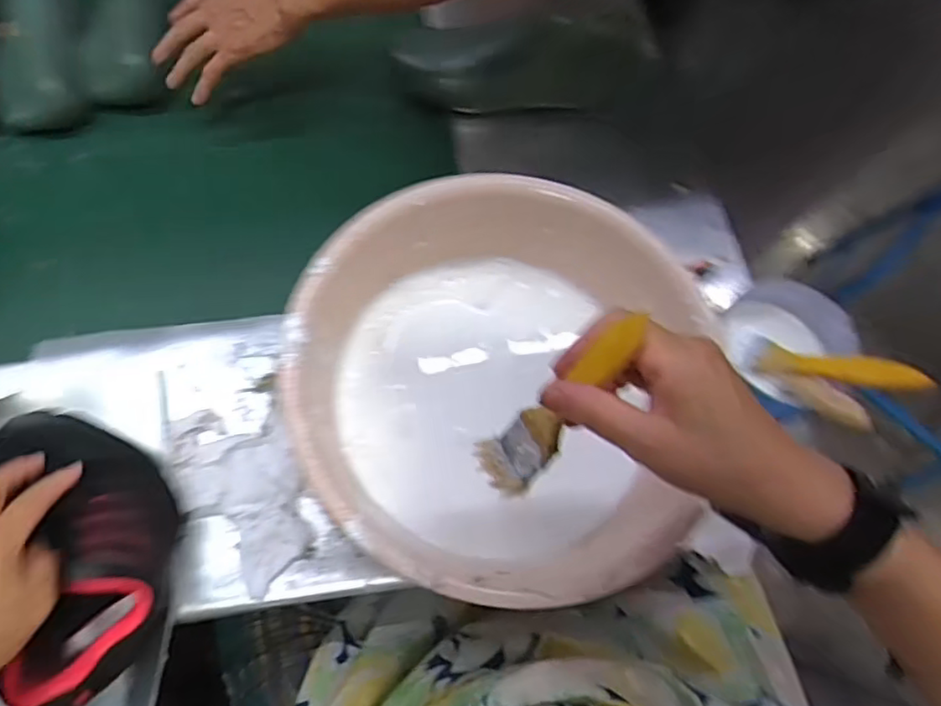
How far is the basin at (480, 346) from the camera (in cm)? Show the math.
Edges: (281, 329), (715, 329)
True span ≈ 33.3 cm
Apparent span = 715 - 281 = 434 px
Focal length ≈ 630 px
Distance = focal length * true span / apparent span = 630 * 33.3 / 434 = 48.3 cm
